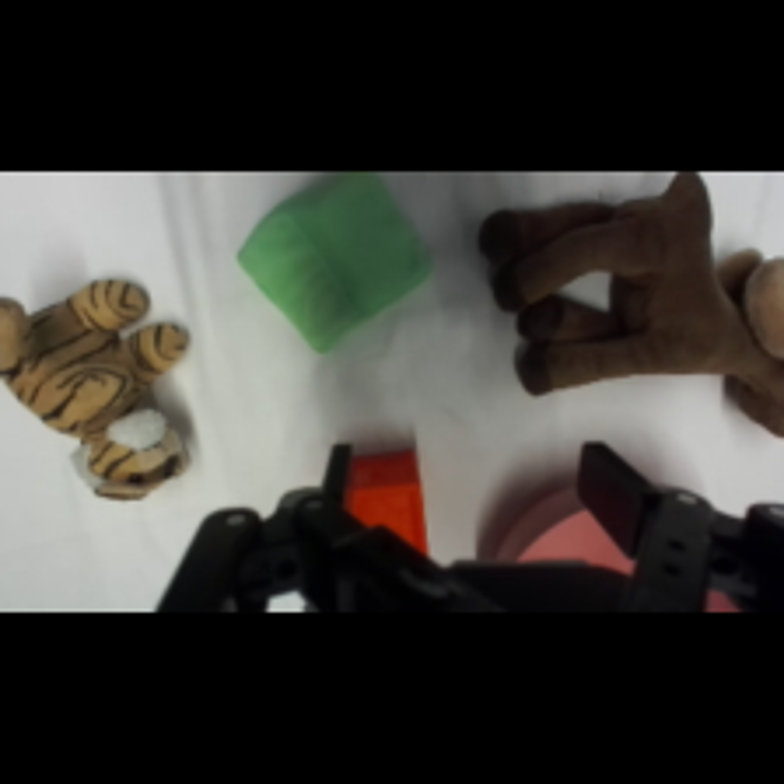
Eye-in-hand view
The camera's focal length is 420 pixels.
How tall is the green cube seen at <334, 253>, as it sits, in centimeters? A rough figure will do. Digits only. 4
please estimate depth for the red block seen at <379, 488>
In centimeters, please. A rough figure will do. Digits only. 26
